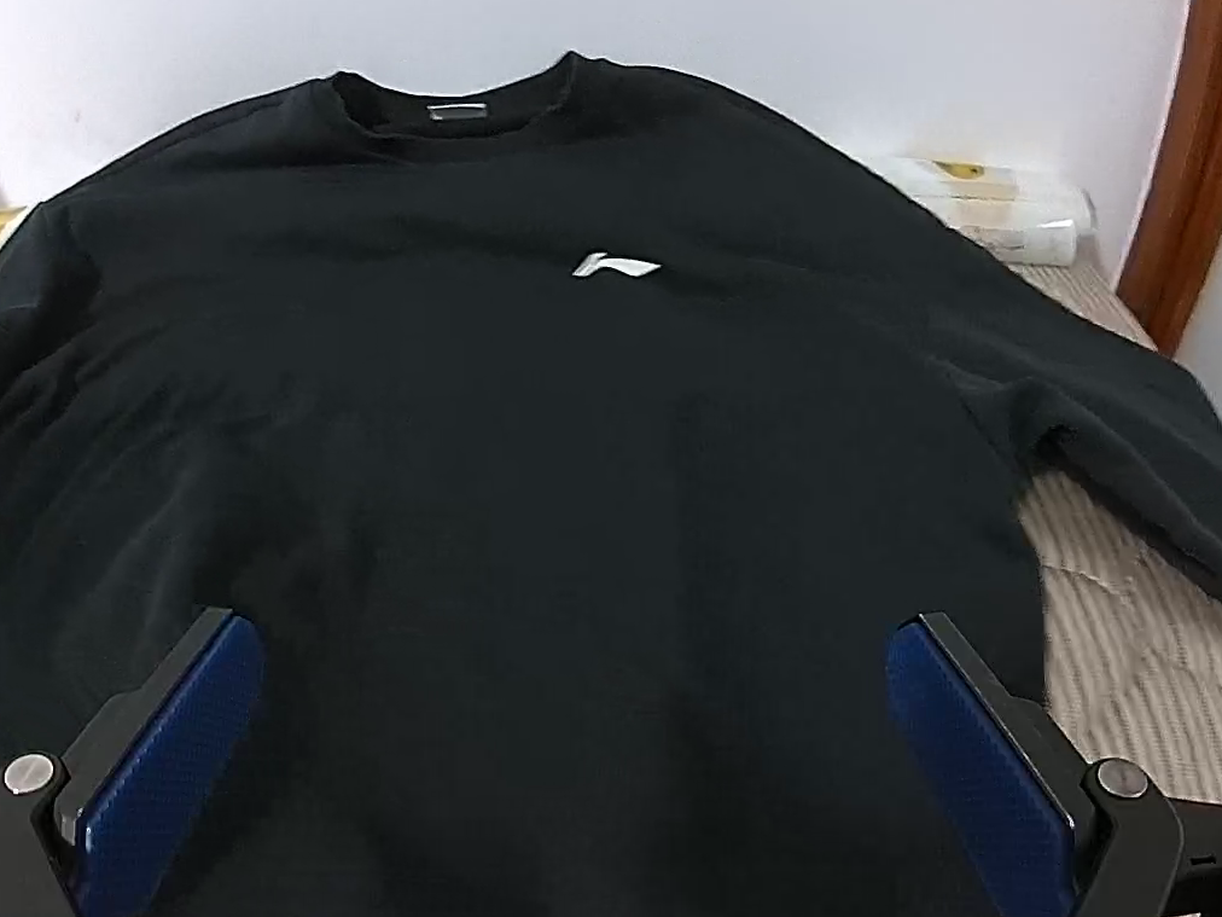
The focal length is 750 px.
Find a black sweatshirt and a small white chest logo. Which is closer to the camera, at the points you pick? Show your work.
Black sweatshirt: at (575, 422), depth ~ 31.1 cm
Small white chest logo: at (595, 263), depth ~ 40.1 cm
Compare the depths: 31.1 < 40.1
Answer: black sweatshirt
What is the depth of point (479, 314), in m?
0.372
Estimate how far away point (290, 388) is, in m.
0.334
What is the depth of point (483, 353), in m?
0.350
